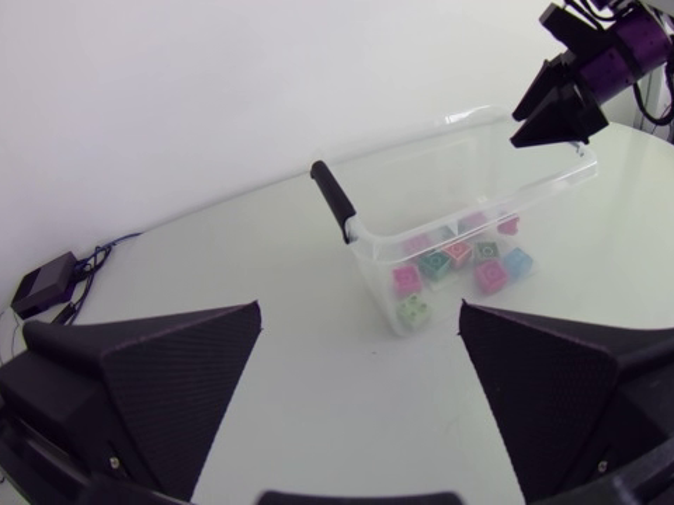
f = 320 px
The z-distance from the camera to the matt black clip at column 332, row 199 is 27cm.
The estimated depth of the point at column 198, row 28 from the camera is 43cm.
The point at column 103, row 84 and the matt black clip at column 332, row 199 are 55cm apart.
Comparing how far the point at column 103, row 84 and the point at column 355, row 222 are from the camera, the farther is the point at column 103, row 84.
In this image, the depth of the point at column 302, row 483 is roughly 26cm.
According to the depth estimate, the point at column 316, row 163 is 32cm from the camera.
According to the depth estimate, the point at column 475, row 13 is 52cm from the camera.
